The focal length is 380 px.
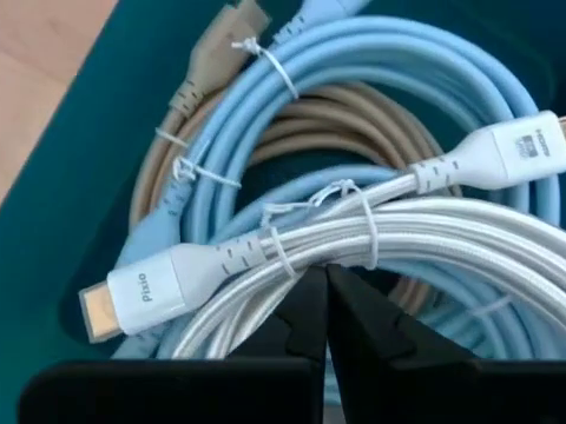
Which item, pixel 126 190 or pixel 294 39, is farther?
pixel 126 190

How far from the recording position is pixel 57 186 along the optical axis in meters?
0.171

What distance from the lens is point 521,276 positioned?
0.107 metres

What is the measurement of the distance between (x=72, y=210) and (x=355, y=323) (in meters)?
0.149

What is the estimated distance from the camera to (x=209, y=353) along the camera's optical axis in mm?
120

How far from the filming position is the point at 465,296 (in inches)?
4.83

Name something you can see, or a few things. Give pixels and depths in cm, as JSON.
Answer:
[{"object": "blue bin", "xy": [84, 165], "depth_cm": 17.2}]

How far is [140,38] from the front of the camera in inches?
6.78

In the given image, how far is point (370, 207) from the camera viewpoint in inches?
4.60

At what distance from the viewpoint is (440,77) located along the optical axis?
5.20 inches

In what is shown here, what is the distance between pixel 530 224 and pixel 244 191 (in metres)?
0.113

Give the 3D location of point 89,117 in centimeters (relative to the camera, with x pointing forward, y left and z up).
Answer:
(17.1, 8.7, 4.3)

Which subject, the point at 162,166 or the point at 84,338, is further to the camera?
the point at 84,338

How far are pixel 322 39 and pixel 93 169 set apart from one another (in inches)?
4.52

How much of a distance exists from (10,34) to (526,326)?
0.235 meters

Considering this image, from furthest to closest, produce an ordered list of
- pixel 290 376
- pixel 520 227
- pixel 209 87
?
pixel 209 87 > pixel 520 227 > pixel 290 376

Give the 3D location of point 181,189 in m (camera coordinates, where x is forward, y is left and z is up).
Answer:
(0.135, 0.036, 0.008)

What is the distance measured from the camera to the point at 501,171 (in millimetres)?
115
